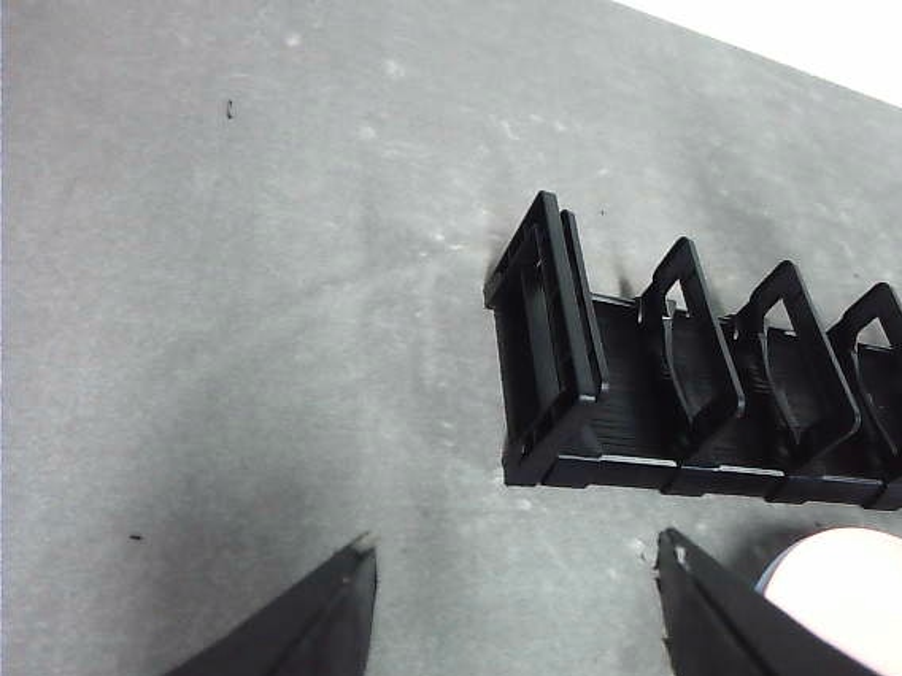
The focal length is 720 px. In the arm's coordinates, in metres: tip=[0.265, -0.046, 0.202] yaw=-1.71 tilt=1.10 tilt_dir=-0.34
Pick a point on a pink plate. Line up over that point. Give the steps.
Pink plate: at (890, 621)
Spot straight below the gripper: below the picture
Error right in the picture: about 0.265 m
Error up in the picture: about 0.091 m
Picture right, in the arm's axes = (cos(yaw), sin(yaw)) = (cos(-1.71), sin(-1.71)) = (-0.139, -0.990)
Picture up, in the arm's axes = (-sin(yaw), cos(yaw)) = (0.990, -0.139)
Move = error right * picture right + error up * picture up = 0.265 * (-0.139, -0.990) + 0.091 * (0.990, -0.139) = (0.053, -0.275) m
Goal = tip + move = (0.265, -0.046) + (0.053, -0.275) = (0.318, -0.321) m
Length of the move = sqrt(0.053^2 + (-0.275)^2) = 0.280 m
Lined up to begin with (within 0.02 m)? 0.280 >= 0.02, so no
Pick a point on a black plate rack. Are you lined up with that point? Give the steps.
Black plate rack: at (699, 399)
Spot straight below the gripper: below the picture
Error right in the picture: about 0.146 m
Error up in the picture: about 0.176 m
Picture right, in the arm's axes = (cos(yaw), sin(yaw)) = (cos(-1.71), sin(-1.71)) = (-0.139, -0.990)
Picture up, in the arm's axes = (-sin(yaw), cos(yaw)) = (0.990, -0.139)
Move = error right * picture right + error up * picture up = 0.146 * (-0.139, -0.990) + 0.176 * (0.990, -0.139) = (0.154, -0.169) m
Goal = tip + move = (0.265, -0.046) + (0.154, -0.169) = (0.419, -0.215) m
Length of the move = sqrt(0.154^2 + (-0.169)^2) = 0.229 m
Lined up (within 0.02 m)? 0.229 >= 0.02, so no
